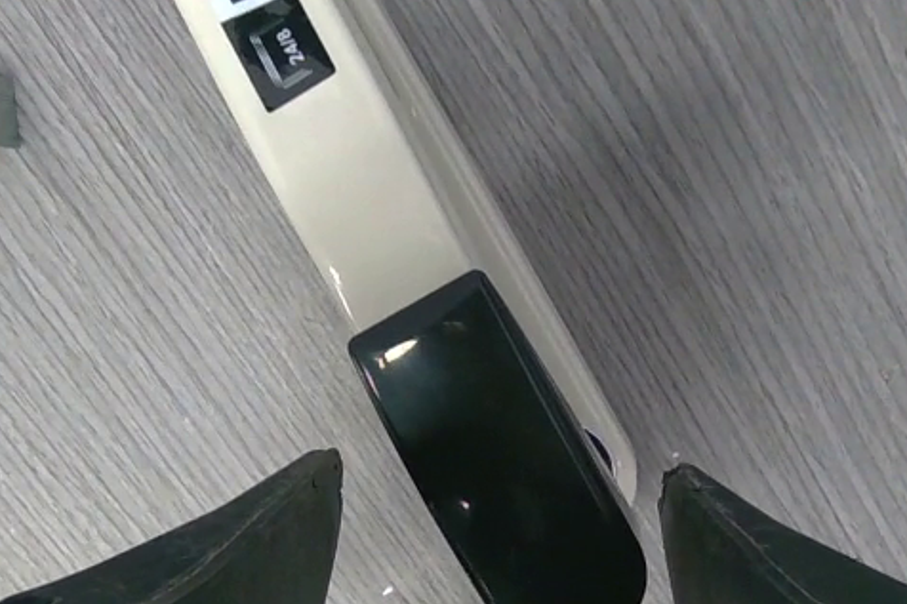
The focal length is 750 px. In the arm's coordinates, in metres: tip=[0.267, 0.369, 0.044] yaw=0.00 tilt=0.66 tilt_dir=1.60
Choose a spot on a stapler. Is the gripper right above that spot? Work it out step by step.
Stapler: at (345, 164)
Spot straight below the gripper: (497, 472)
Error right in the picture ≈ -0.024 m
Error up in the picture ≈ 0.057 m
Picture right, in the arm's axes = (cos(yaw), sin(yaw)) = (cos(0.00), sin(0.00)) = (1.000, 0.000)
Picture up, in the arm's axes = (-sin(yaw), cos(yaw)) = (0.000, 1.000)
Move = error right × picture right + error up × picture up = -0.024 × (1.000, 0.000) + 0.057 × (0.000, 1.000) = (-0.024, 0.057) m
Goal = tip + move = (0.267, 0.369) + (-0.024, 0.057) = (0.243, 0.426) m
Length of the move = √((-0.024)² + 0.057²) = 0.062 m
Lined up (within 0.02 m)? 0.062 ≥ 0.02, so no
